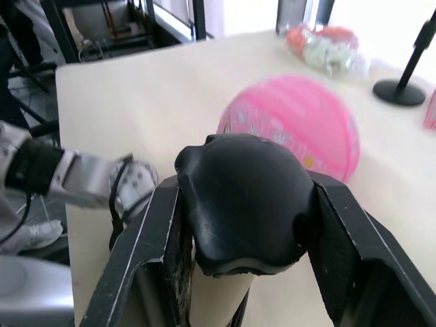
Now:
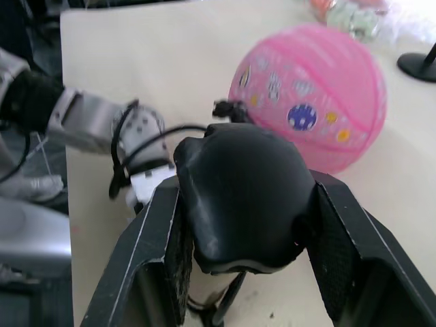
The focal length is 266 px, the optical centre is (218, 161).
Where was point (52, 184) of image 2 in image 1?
[51, 230]
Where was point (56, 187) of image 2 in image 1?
[56, 232]
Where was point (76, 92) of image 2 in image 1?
[75, 154]
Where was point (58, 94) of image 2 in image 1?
[58, 158]
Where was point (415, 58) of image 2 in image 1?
[389, 85]
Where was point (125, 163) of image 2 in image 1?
[123, 217]
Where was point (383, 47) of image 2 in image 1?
[358, 77]
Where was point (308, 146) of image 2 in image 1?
hidden
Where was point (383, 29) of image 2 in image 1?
[356, 61]
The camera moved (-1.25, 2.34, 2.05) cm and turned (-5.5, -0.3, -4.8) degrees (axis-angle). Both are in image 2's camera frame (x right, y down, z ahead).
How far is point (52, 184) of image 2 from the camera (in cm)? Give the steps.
Match in image 1: (51, 230)
Lens distortion: small
With the camera's turn undone = (51, 230) rotated by (5.5, 0.3, 4.8) degrees = (52, 189)
Disparity in y = 189 − 184 = 5 px, too small to triangulate
Depth by eye ≈ 113.0 cm
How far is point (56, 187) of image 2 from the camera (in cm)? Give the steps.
Match in image 1: (56, 232)
Lens distortion: small
With the camera's turn undone = (56, 232) rotated by (5.5, 0.3, 4.8) degrees = (57, 192)
Disparity in y = 192 − 187 = 5 px, too small to triangulate
Depth by eye ≈ 113.8 cm
